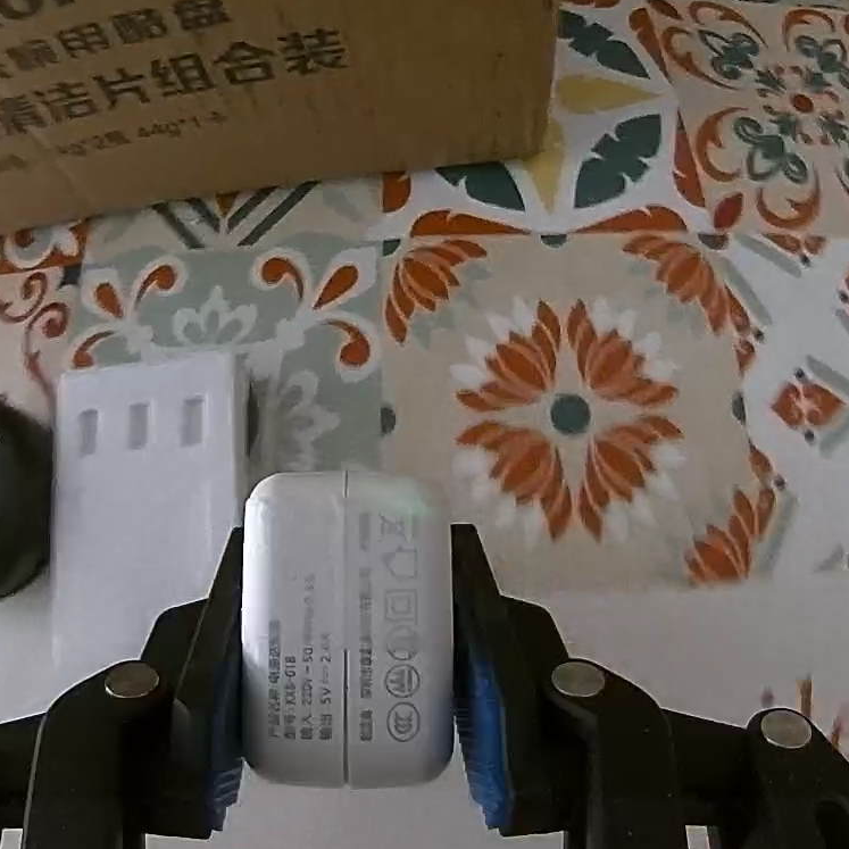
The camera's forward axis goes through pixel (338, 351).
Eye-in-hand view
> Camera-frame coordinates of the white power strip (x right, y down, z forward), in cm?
(-4.7, 1.5, 15.8)
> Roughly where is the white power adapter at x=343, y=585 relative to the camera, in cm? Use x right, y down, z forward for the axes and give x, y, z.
(-0.1, 2.7, 8.6)
